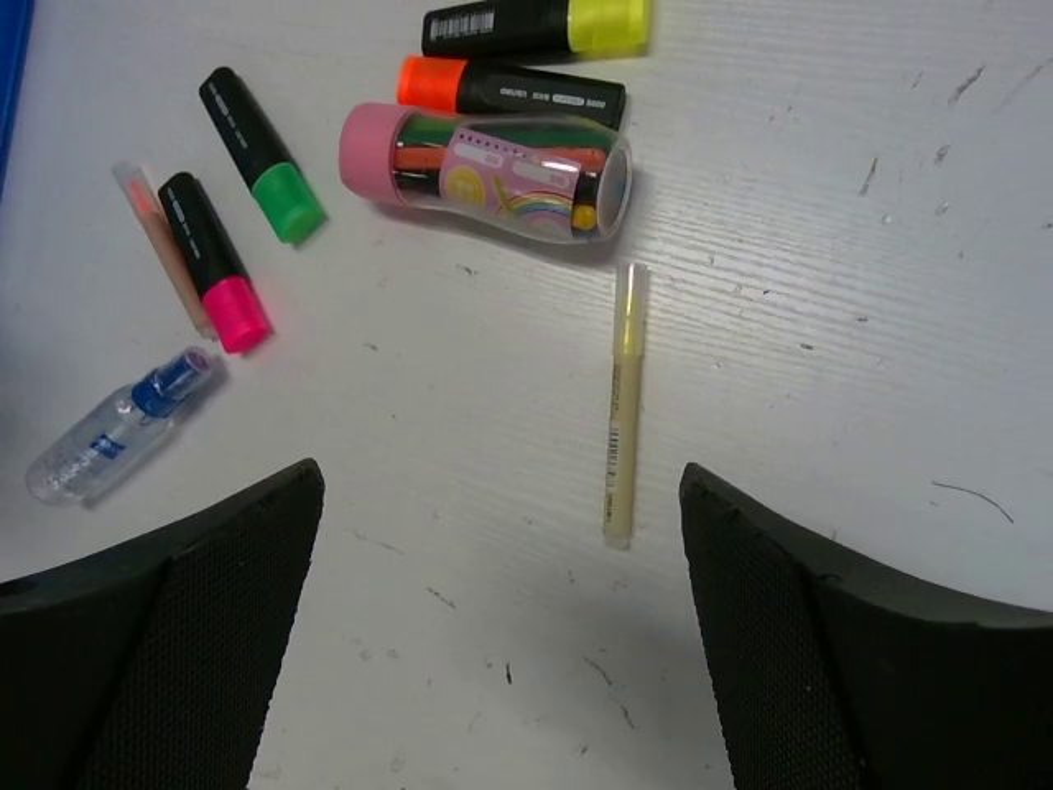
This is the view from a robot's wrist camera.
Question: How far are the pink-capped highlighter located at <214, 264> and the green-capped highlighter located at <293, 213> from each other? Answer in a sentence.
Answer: The estimated distance from the green-capped highlighter located at <293, 213> to the pink-capped highlighter located at <214, 264> is 5.5 cm.

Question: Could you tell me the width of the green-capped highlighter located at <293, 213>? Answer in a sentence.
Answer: The green-capped highlighter located at <293, 213> is approximately 2.7 cm in width.

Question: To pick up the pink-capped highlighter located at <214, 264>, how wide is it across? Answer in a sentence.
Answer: The pink-capped highlighter located at <214, 264> has a width of 2.7 cm.

